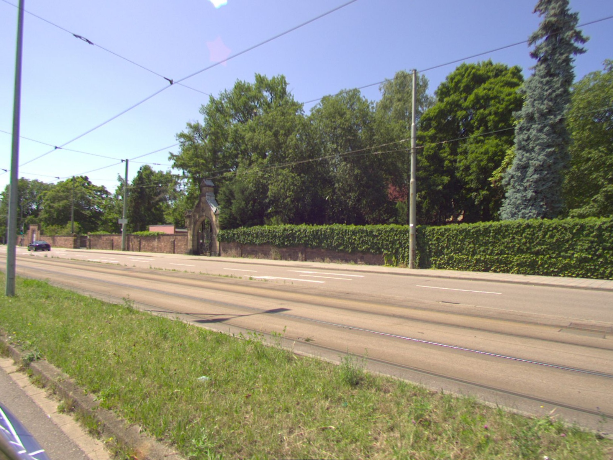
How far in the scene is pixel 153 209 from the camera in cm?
7761

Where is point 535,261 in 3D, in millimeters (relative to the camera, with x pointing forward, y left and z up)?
(17013, -10235, -1372)

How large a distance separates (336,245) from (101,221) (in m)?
69.1

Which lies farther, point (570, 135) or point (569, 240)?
point (570, 135)

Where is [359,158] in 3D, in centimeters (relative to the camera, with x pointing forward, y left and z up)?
(3271, -454, 597)

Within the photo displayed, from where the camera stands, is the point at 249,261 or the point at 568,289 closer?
the point at 568,289

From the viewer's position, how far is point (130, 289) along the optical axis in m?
11.4

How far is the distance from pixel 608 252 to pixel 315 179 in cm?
2107

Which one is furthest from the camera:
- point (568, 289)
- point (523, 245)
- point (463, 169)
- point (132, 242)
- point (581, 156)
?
point (132, 242)

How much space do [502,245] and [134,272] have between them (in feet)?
57.2

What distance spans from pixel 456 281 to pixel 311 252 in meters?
12.3

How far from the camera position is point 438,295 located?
1159 cm

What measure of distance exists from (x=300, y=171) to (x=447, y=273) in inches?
647

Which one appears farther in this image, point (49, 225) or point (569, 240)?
point (49, 225)

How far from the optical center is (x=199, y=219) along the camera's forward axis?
35121 mm

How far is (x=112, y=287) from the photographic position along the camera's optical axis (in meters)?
12.0

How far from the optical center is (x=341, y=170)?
102ft

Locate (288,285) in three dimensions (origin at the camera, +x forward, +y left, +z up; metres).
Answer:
(13.40, 0.62, -1.87)

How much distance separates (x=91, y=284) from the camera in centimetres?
1300

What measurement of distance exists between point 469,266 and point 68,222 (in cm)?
6422

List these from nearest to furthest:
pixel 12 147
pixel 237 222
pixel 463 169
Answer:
1. pixel 12 147
2. pixel 237 222
3. pixel 463 169

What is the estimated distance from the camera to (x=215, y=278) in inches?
611

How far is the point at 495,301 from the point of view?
10.4m
